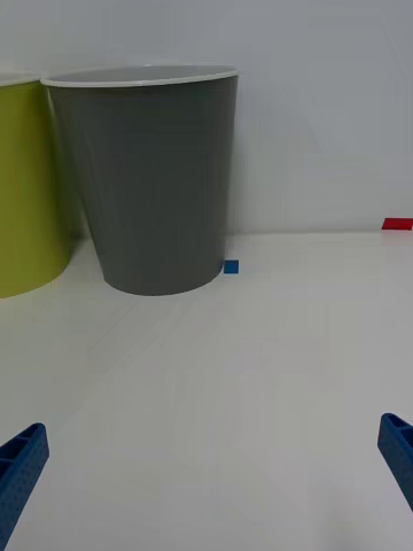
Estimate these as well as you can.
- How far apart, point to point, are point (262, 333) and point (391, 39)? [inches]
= 14.7
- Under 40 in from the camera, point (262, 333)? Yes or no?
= Yes.
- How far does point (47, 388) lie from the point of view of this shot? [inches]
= 16.3
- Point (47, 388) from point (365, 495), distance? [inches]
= 11.2
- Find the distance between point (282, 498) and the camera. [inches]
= 11.3
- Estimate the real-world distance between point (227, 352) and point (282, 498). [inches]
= 6.5
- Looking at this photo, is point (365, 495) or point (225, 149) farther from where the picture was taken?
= point (225, 149)
